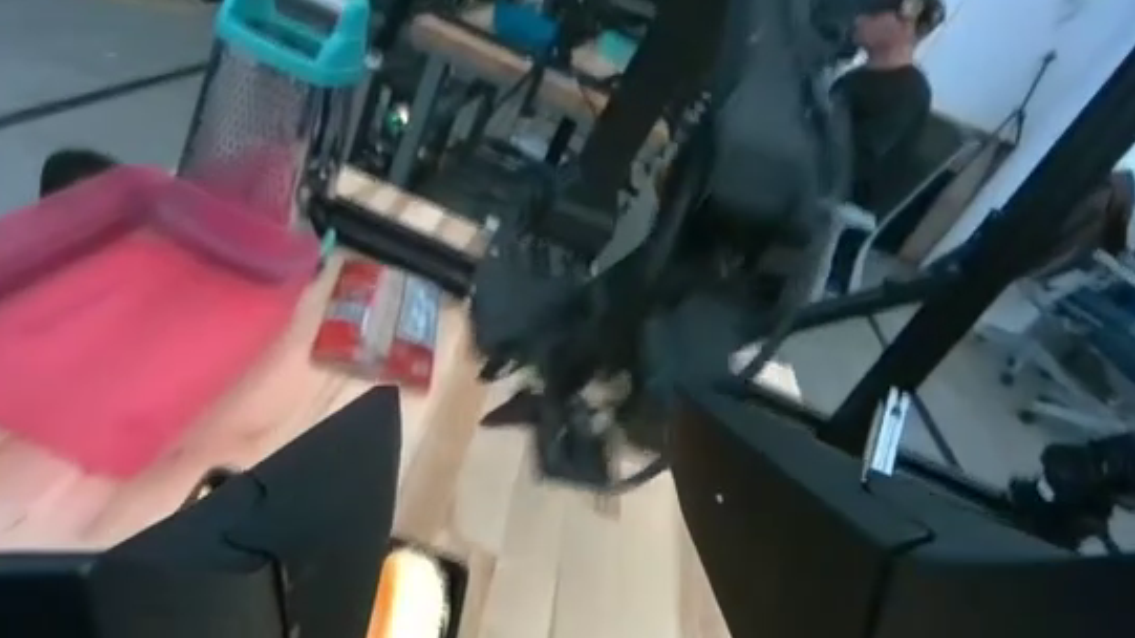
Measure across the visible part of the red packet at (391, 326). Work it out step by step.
Physical size ≈ 10.2 cm
Edges: (328, 305), (434, 341)
Size in the image = √((434 − 328)² + (341 − 305)²) = 112 px
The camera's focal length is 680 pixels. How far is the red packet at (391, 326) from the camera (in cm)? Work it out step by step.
Distance from the camera = focal length × physical size ÷ size in the image = 680 × 10.2 ÷ 112 = 61.9 cm
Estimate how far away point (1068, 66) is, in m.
3.950
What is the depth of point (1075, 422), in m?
3.337
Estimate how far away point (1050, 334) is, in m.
3.848
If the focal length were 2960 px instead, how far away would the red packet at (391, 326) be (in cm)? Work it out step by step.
Distance from the camera = focal length × physical size ÷ size in the image = 2960 × 10.2 ÷ 112 = 269.6 cm
